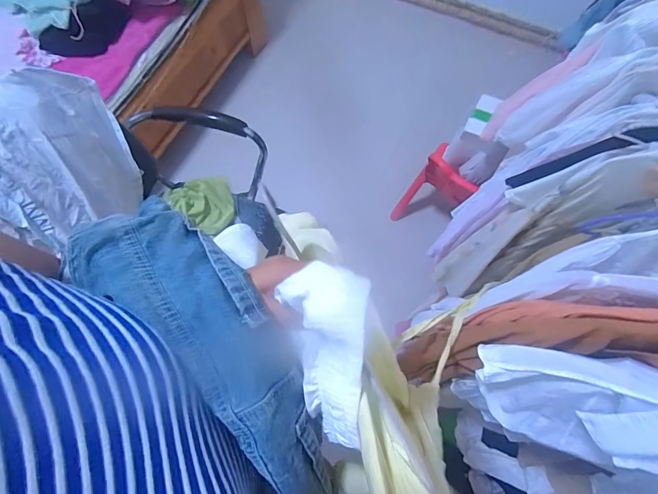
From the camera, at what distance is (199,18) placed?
146.4cm

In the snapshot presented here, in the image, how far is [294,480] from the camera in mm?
288

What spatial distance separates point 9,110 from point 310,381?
86.8cm

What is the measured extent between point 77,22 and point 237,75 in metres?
0.918

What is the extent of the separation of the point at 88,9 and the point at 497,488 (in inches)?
83.34

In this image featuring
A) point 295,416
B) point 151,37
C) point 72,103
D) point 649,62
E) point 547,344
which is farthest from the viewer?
point 151,37

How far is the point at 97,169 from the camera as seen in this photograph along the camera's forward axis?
86.1 centimetres

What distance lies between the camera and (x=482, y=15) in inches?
78.64

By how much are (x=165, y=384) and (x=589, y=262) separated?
58.4 cm

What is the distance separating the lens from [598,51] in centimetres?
67.9

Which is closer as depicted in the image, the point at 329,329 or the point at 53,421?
the point at 53,421

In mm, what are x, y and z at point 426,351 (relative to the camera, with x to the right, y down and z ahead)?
(207, 222, 771)

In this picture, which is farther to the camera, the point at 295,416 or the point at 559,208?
the point at 559,208

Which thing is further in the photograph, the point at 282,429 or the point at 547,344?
the point at 547,344

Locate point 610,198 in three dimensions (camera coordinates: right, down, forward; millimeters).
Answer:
(424, -72, 558)

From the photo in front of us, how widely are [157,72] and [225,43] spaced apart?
38.9 centimetres

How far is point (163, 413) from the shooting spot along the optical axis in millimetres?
230

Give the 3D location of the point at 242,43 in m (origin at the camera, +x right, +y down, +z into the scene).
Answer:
(-0.408, -0.951, 1.694)

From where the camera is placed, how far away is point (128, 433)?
206 mm

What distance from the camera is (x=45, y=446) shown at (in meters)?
0.169

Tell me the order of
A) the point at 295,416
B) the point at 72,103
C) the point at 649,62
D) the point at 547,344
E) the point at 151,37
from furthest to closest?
the point at 151,37 > the point at 72,103 > the point at 649,62 > the point at 547,344 > the point at 295,416

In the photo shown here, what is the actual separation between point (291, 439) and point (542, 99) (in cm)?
77.3

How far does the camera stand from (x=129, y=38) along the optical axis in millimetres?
1342
